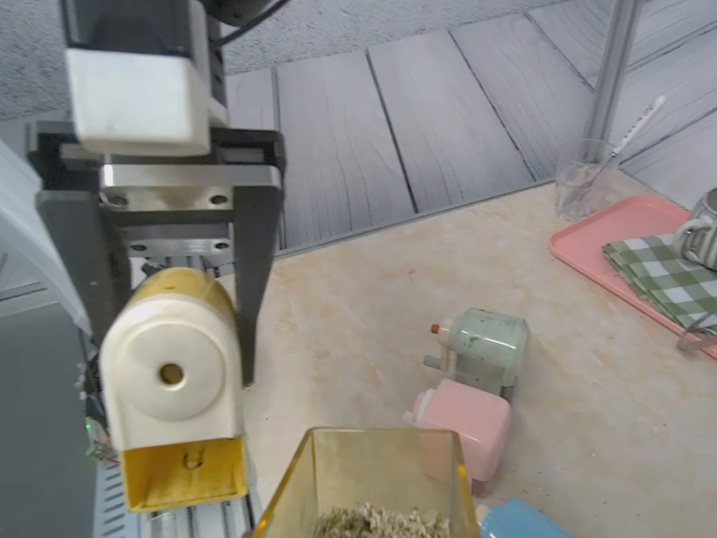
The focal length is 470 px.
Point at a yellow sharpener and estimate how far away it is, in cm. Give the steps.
Pixel: (171, 370)
Endpoints: (103, 397), (241, 380)
Size in the image = sqrt((241 - 103)^2 + (397 - 380)^2) = 139 px
True size: about 4.8 cm
Depth = focal length * true size / size in the image = 470 * 4.8 / 139 = 16.2 cm
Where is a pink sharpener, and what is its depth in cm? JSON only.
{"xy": [456, 407], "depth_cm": 38.1}
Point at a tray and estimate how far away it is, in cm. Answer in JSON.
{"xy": [638, 217], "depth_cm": 66.3}
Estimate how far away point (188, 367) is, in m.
0.168
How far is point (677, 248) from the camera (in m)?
0.586
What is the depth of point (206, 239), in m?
0.223
